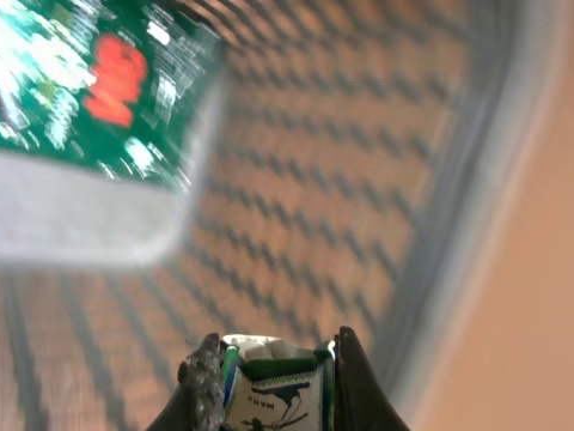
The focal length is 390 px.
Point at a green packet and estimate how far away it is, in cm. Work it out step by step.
Position in the image: (293, 384)
Opposite edges: (223, 382), (333, 384)
Apparent size = sqrt((333 - 223)^2 + (384 - 382)^2) = 110 px
True size: about 2.0 cm
Distance = focal length * true size / apparent size = 390 * 2.0 / 110 = 7.1 cm
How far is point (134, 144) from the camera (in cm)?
30.9
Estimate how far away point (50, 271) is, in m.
0.293
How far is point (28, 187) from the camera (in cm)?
27.0
